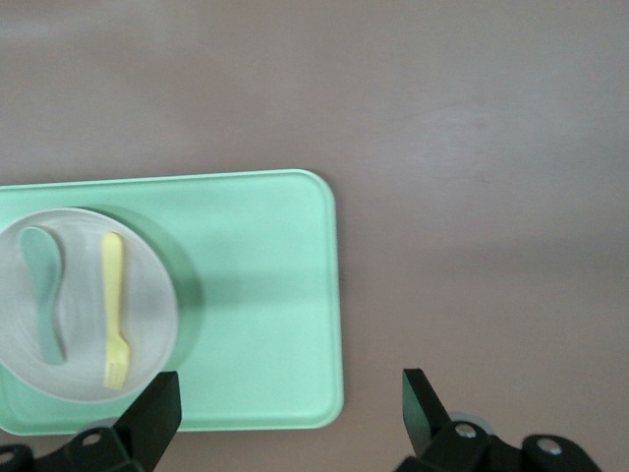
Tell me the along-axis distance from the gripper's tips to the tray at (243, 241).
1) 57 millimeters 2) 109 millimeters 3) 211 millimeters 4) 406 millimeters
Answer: 3
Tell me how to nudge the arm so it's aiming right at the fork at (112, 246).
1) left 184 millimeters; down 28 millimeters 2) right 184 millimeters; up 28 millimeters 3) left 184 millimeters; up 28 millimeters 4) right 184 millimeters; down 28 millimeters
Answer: 3
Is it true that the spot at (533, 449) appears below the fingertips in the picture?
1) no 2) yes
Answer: 2
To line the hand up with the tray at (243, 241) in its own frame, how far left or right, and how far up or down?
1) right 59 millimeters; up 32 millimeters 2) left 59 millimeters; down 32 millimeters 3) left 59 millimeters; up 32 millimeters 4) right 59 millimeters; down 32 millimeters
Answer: 3
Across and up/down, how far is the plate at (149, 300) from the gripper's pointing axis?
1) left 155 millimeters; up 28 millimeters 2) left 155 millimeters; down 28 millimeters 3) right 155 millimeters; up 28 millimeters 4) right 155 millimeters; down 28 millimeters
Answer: 2
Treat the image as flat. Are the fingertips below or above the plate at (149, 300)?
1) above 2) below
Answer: 2
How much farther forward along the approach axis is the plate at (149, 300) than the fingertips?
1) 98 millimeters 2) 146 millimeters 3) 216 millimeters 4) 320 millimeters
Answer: 3
